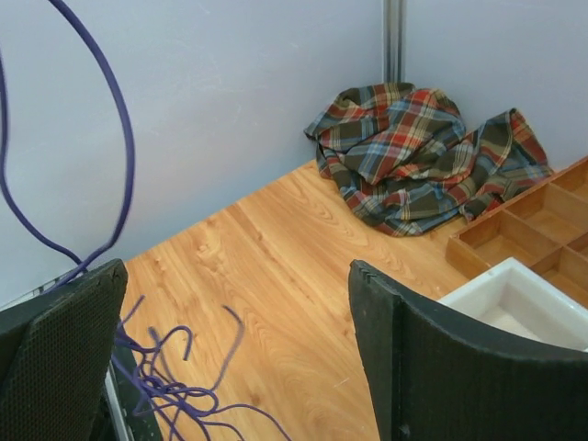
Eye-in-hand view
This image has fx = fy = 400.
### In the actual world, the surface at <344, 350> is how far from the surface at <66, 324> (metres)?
0.450 metres

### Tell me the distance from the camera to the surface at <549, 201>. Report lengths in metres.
0.597 metres

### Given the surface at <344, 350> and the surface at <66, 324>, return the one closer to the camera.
the surface at <66, 324>

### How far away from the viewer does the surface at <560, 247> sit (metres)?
0.510 metres

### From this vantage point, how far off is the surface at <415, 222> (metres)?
0.620 metres

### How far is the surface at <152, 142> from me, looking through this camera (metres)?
0.641 metres

